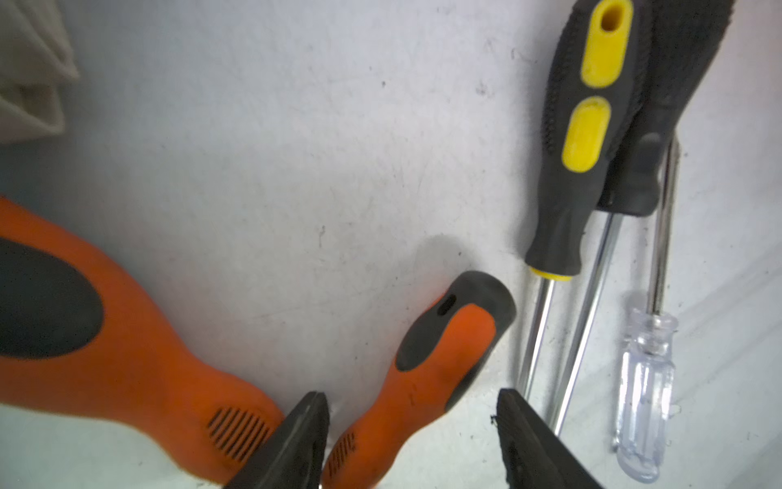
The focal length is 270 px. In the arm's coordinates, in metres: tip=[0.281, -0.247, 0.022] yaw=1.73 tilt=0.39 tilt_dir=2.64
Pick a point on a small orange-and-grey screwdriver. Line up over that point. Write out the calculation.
Small orange-and-grey screwdriver: at (439, 351)
Where the gripper would land: (402, 400)
Gap right in the image ≈ 0.009 m
Gap up in the image ≈ 0.023 m
Image right, in the arm's axes = (cos(yaw), sin(yaw)) = (cos(1.73), sin(1.73)) = (-0.159, 0.987)
Image up, in the arm's axes = (-sin(yaw), cos(yaw)) = (-0.987, -0.159)
Move = gap right × image right + gap up × image up = 0.009 × (-0.159, 0.987) + 0.023 × (-0.987, -0.159) = (-0.024, 0.005) m
Target = tip + move = (0.281, -0.247) + (-0.024, 0.005) = (0.257, -0.242) m
Distance to move = √((-0.024)² + 0.005²) = 0.025 m
Lined up before moving (within 0.02 m)? 0.025 ≥ 0.02, so no
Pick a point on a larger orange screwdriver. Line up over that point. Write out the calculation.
Larger orange screwdriver: at (105, 339)
Where the gripper would land: (402, 400)
Gap right in the image ≈ -0.070 m
Gap up in the image ≈ 0.037 m
Image right, in the arm's axes = (cos(yaw), sin(yaw)) = (cos(1.73), sin(1.73)) = (-0.159, 0.987)
Image up, in the arm's axes = (-sin(yaw), cos(yaw)) = (-0.987, -0.159)
Move = gap right × image right + gap up × image up = -0.070 × (-0.159, 0.987) + 0.037 × (-0.987, -0.159) = (-0.025, -0.075) m
Target = tip + move = (0.281, -0.247) + (-0.025, -0.075) = (0.256, -0.322) m
Distance to move = √((-0.025)² + (-0.075)²) = 0.079 m
Lined up before moving (within 0.02 m)? 0.079 ≥ 0.02, so no
